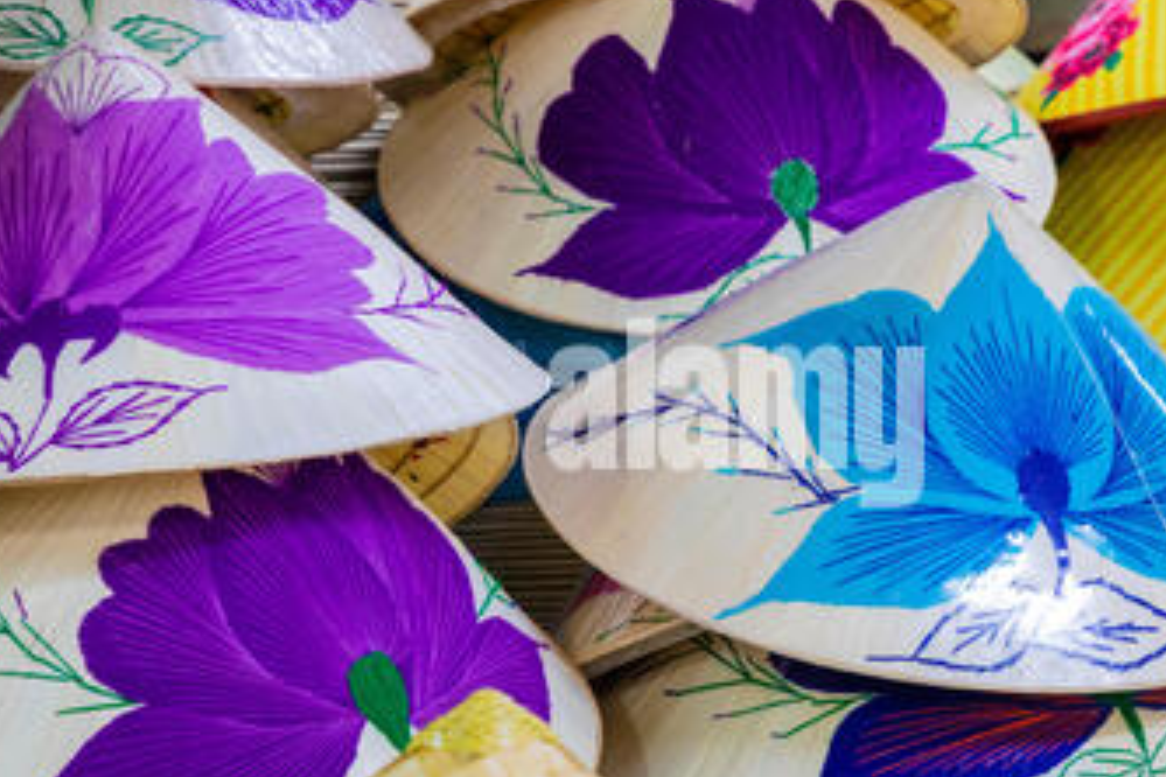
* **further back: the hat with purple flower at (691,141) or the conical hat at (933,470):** hat with purple flower
